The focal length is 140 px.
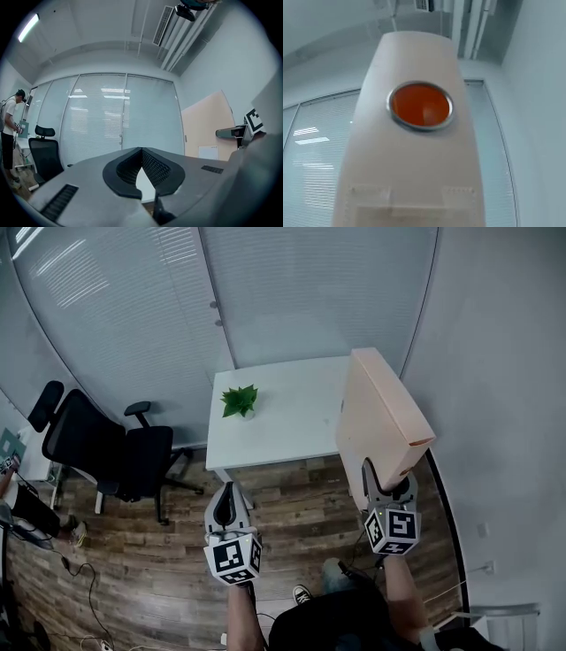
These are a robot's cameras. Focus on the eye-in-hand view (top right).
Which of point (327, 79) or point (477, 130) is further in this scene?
point (327, 79)

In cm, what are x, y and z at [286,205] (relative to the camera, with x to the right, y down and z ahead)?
(-136.4, 78.0, 79.6)

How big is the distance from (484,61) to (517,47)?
50.2 cm

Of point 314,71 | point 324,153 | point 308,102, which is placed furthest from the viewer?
point 314,71

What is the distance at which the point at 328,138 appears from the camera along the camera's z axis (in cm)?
120.8

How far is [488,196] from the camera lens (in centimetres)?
85.6

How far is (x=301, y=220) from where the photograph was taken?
729 mm

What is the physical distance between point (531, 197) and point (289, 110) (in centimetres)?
290.8

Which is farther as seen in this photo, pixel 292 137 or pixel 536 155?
pixel 292 137

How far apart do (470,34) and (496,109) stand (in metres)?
0.81

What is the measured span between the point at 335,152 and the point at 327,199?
1.404 ft

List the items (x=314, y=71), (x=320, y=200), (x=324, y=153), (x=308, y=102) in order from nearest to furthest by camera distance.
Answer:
1. (x=320, y=200)
2. (x=324, y=153)
3. (x=308, y=102)
4. (x=314, y=71)

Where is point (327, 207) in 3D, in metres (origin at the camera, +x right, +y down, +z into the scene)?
(-0.802, 0.713, 0.810)

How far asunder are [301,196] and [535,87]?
2.25m

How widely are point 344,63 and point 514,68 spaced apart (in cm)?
205.5

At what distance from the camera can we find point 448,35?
2033 mm

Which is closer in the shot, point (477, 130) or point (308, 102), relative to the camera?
point (477, 130)

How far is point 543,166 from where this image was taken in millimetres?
891

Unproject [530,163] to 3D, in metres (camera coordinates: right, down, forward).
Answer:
(0.881, 0.344, 0.978)

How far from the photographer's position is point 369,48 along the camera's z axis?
2042 millimetres

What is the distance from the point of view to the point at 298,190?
0.90 m

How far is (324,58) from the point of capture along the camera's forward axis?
2.10m

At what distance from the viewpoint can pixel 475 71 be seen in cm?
160.6
